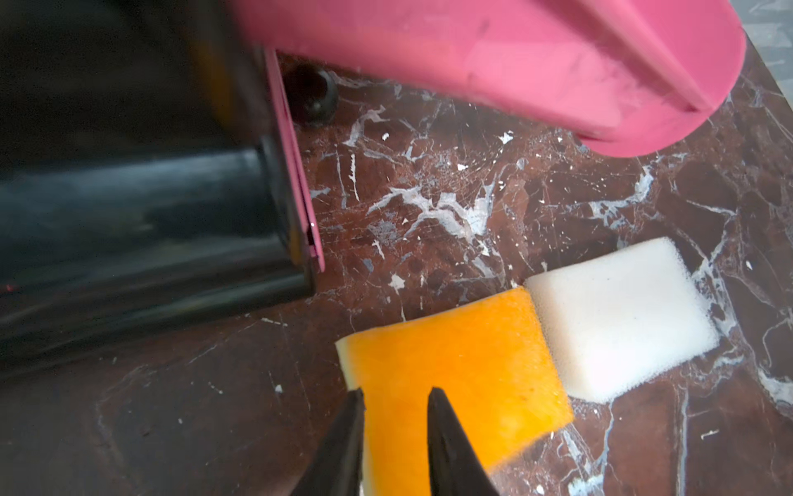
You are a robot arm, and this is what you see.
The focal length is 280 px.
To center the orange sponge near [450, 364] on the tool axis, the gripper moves 28 mm right and 25 mm down.
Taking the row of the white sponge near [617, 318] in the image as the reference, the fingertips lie below it.
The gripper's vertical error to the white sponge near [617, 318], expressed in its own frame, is 24 mm down.
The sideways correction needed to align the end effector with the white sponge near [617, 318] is 135 mm right.
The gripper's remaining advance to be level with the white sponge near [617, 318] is 69 mm.
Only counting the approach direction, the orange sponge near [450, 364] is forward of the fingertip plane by 38 mm.
